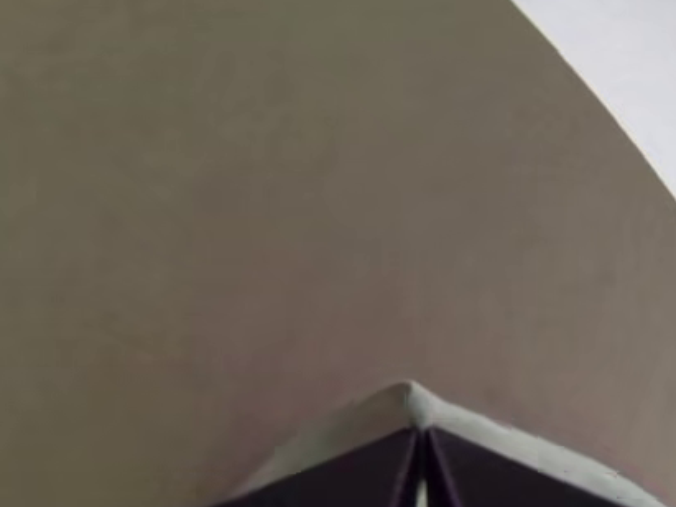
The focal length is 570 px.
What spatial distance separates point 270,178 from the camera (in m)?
0.182

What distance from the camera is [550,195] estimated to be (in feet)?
0.722

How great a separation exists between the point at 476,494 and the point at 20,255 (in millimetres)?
148

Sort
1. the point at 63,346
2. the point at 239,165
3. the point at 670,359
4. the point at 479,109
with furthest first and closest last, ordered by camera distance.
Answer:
the point at 670,359, the point at 479,109, the point at 239,165, the point at 63,346

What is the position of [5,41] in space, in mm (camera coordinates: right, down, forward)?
(-110, -69, 153)

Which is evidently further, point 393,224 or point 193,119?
point 393,224

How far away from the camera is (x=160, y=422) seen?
16.5 cm

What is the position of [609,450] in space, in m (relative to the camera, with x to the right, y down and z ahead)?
(0.123, 0.090, 0.228)

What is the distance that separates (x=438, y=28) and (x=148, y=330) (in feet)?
0.494

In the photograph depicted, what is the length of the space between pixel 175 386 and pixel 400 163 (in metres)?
0.106

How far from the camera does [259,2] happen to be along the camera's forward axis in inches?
7.18

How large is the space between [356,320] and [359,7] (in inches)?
4.44

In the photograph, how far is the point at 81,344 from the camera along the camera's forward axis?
0.159 meters

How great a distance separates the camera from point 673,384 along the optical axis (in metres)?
0.245

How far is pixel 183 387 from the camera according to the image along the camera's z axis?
16.9 cm

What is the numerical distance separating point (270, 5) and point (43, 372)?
14.0 centimetres

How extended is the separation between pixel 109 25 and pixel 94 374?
0.110 metres

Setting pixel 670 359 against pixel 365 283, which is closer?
pixel 365 283

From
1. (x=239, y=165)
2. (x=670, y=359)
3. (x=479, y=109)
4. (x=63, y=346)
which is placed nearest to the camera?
(x=63, y=346)

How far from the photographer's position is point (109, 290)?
163 mm

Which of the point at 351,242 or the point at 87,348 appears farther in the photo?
the point at 351,242

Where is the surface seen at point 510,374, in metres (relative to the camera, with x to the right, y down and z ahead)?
(0.067, 0.047, 0.210)

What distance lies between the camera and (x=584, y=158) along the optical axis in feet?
0.748
